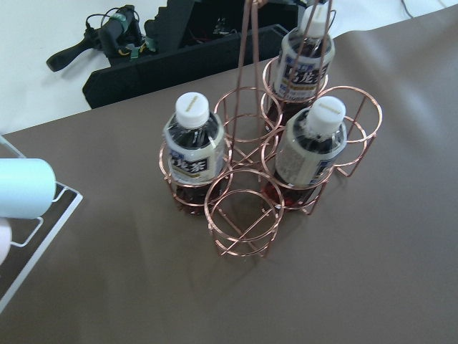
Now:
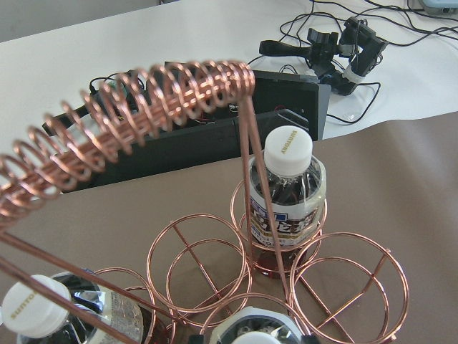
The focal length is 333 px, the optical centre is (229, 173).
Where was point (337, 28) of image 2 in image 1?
out of view
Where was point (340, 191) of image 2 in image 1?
[322, 80]
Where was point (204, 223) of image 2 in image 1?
[229, 111]
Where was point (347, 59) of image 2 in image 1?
out of view
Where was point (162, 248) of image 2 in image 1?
hidden
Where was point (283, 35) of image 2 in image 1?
out of view
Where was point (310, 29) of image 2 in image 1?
out of view
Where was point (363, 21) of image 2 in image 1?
out of view
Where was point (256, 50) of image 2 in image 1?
out of view
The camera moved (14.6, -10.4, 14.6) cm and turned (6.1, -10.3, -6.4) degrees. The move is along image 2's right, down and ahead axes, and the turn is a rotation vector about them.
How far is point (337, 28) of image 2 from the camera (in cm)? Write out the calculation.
Same point in image 1: out of view, so can't triangulate
Depth by eye ≈ 79.6 cm
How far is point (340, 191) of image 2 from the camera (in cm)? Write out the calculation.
Same point in image 1: (322, 80)
Lens distortion: small
With the camera's turn undone = (322, 80) rotated by (-6.1, 10.3, 6.4) degrees = (396, 127)
Disparity in y = 127 - 191 = -64 px
Pixels from centre = 127 - 173 = -46 px
Depth = (focal length * move down - pixels from centre * move ahead) / disparity = (333 * (-10.4) - (-46) * 14.6) / (-64) = (-3463.2 - (-671.6)) / (-64) = -2791.6 / (-64) = 43.6 cm
